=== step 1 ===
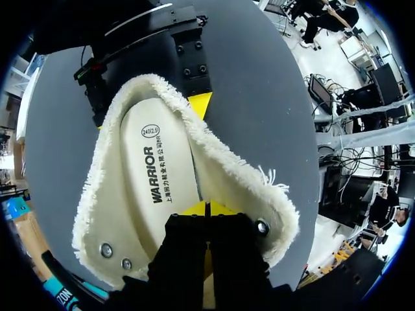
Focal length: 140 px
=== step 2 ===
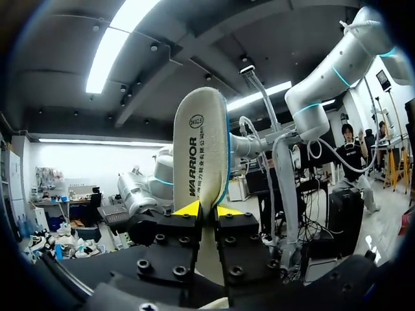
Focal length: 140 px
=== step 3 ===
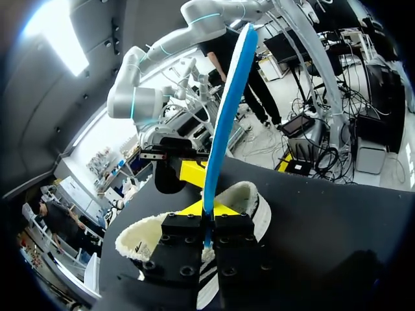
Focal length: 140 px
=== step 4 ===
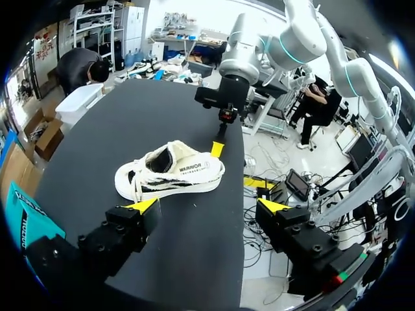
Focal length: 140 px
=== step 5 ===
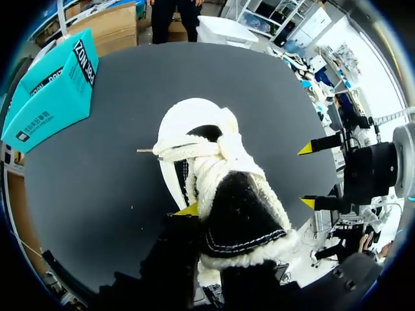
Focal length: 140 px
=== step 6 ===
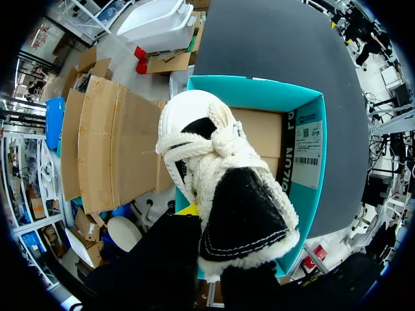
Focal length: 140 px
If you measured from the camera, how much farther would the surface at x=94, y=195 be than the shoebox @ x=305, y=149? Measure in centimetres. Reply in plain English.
Depth difference is 12.3 cm.
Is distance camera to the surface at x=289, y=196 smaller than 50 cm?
yes
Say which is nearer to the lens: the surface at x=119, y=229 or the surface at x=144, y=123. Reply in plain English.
The surface at x=144, y=123 sits closer.
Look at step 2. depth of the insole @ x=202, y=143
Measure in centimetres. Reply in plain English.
It's 12.3 cm away.
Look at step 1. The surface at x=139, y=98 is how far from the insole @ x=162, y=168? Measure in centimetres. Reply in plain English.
Roughly 6.6 cm in a straight line.
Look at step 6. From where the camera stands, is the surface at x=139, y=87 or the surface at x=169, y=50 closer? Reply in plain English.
Should be the surface at x=169, y=50.
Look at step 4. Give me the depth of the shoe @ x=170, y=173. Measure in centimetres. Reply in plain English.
Around 25.5 cm.
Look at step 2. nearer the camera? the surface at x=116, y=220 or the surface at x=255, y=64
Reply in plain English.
The surface at x=116, y=220, by the look of it.
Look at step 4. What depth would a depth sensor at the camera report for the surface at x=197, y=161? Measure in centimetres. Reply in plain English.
Roughly 29.1 cm from the viewpoint.
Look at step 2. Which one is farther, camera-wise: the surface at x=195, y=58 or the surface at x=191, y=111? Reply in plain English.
the surface at x=195, y=58
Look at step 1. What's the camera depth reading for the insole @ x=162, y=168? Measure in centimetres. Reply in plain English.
Looks like 11.2 cm.
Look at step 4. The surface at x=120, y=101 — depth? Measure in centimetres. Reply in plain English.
50.1 cm or so.
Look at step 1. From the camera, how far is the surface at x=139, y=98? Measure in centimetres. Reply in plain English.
About 10.3 cm from the camera.
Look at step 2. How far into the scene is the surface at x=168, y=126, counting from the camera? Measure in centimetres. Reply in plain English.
Approximately 545.3 cm.
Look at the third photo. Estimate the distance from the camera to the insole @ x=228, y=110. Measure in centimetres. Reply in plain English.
Approximately 7.0 cm.
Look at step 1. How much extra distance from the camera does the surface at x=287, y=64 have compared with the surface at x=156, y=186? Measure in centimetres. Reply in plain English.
The surface at x=287, y=64 is 4.3 cm farther back.
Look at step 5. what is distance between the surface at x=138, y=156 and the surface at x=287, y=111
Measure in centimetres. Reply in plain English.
Roughly 45.8 cm.
